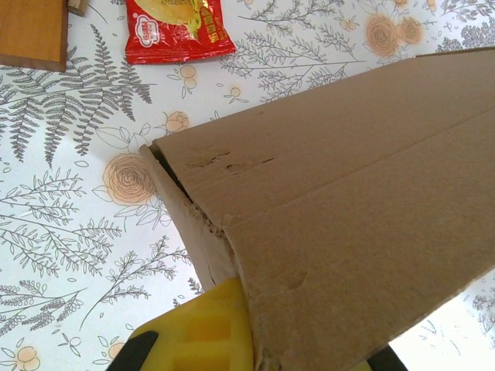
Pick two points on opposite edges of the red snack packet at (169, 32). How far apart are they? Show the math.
True span ~ 7.5 cm
Endpoints: (130, 32), (226, 32)
Span in pixels = 226 - 130 = 96 px
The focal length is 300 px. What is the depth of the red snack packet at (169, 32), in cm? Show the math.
Depth = focal length * true span / span in pixels = 300 * 7.5 / 96 = 23.4 cm
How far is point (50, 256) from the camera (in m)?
0.212
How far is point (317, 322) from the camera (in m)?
0.067
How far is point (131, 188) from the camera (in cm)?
23.2
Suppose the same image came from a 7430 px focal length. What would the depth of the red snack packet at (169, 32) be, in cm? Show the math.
Depth = focal length * true span / span in pixels = 7430 * 7.5 / 96 = 580.5 cm
